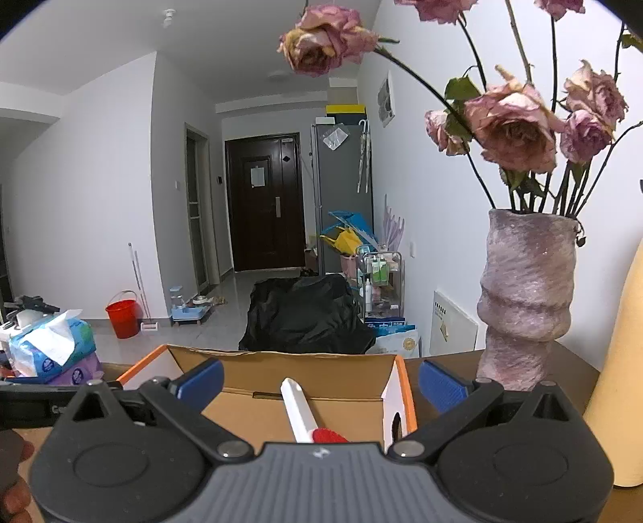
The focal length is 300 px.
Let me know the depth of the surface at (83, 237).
2.24 metres.
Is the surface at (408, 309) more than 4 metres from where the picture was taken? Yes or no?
No.
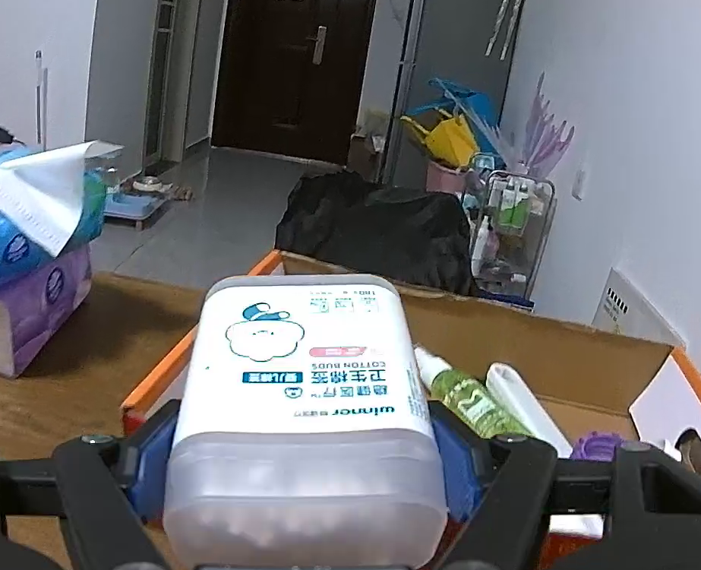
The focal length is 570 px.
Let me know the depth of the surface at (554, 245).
1.84 metres.
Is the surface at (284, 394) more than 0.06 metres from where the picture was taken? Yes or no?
Yes.
